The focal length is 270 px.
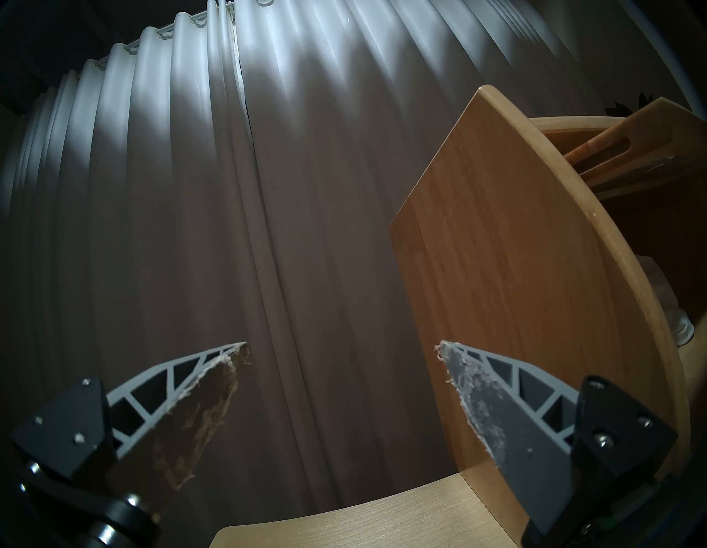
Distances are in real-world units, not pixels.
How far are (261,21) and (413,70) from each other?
86.8cm

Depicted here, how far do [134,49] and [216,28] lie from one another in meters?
0.53

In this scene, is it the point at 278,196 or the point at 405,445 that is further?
the point at 278,196

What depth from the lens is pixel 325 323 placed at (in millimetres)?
933

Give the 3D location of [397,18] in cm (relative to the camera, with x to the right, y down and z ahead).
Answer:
(25.1, -131.9, 117.9)

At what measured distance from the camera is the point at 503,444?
6.9cm

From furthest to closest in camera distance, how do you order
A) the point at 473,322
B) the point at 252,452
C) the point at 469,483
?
1. the point at 252,452
2. the point at 469,483
3. the point at 473,322

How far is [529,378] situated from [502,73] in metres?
1.62

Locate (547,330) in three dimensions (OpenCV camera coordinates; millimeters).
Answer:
(113, 33, 140)

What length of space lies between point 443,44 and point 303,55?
70.2cm

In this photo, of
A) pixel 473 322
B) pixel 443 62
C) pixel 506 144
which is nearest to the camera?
pixel 506 144

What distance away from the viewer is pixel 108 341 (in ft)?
2.87

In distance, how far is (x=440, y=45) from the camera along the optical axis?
117.8 centimetres

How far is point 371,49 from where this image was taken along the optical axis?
3.795 ft

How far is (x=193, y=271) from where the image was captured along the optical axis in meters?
0.93

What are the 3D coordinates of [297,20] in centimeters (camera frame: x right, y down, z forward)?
(-27.0, -130.7, 118.4)

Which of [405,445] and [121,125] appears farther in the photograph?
[121,125]

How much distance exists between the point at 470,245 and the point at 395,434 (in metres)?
0.86

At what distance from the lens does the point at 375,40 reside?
1.19m

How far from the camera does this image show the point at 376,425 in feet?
2.83

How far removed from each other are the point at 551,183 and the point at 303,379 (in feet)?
3.01

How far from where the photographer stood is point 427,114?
109.5cm

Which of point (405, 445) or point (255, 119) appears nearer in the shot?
point (405, 445)
